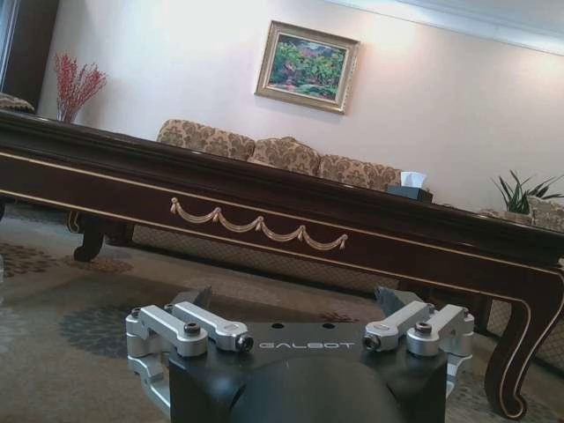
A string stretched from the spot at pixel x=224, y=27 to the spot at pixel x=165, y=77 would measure 2.2 feet.
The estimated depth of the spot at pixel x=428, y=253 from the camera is 3.0 feet.
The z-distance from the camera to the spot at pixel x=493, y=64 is 10.2 feet.
